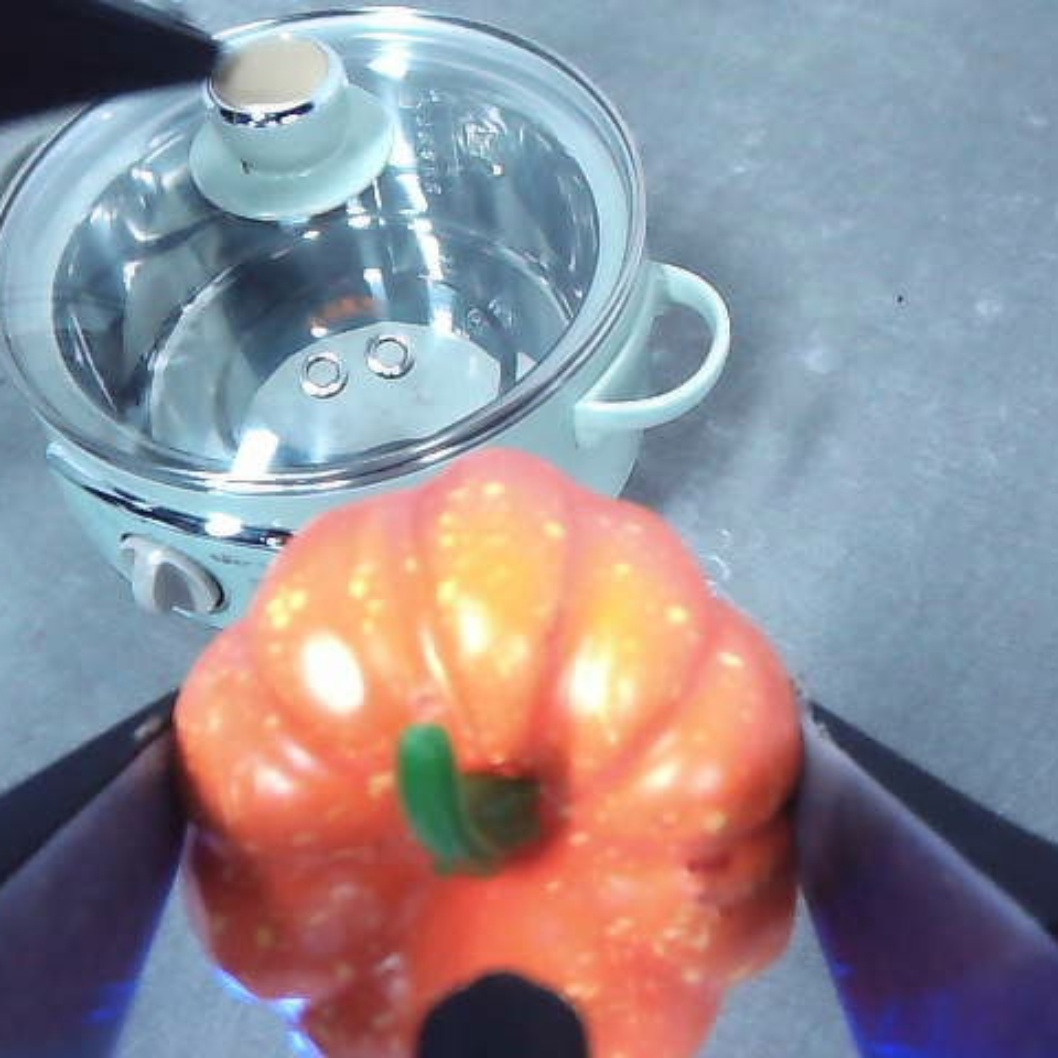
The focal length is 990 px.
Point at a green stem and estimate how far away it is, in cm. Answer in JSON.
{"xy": [463, 807], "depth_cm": 9.4}
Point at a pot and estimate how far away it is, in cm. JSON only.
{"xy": [646, 353], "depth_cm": 36.9}
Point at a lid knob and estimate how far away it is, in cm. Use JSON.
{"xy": [278, 100], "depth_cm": 31.4}
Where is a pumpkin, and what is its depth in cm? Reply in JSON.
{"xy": [492, 726], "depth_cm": 9.6}
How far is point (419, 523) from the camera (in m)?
0.11
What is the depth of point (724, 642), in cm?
10.7
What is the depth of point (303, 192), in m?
0.33
